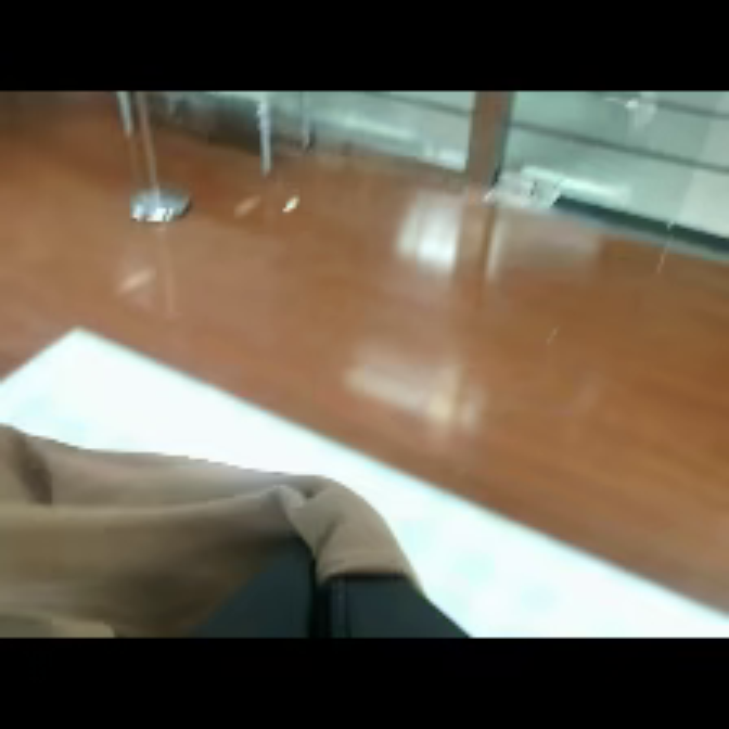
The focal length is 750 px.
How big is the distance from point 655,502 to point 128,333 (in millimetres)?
819

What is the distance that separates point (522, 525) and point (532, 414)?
8.30 inches

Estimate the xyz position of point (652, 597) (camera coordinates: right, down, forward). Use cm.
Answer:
(37.0, 21.2, 82.6)

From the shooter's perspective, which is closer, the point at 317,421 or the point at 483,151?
the point at 317,421

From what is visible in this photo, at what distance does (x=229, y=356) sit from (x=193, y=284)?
228mm

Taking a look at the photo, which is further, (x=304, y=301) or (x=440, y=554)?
(x=304, y=301)

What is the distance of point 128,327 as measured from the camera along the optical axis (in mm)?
1228

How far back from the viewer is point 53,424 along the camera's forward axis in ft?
3.379

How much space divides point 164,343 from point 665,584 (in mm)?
789

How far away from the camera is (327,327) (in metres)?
1.239

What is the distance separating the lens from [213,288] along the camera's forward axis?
1328 mm

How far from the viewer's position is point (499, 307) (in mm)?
1283

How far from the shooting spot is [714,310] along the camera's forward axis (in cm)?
125.3

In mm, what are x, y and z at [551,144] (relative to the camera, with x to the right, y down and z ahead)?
(490, -545, 1561)

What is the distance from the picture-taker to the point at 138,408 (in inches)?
41.64

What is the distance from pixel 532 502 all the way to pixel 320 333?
0.458 m

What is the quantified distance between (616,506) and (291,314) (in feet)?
1.982

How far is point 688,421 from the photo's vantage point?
3.461ft

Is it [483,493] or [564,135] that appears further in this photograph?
[564,135]

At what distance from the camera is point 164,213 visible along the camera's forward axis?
1529mm

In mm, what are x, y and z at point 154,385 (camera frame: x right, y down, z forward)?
(-239, -29, 1097)
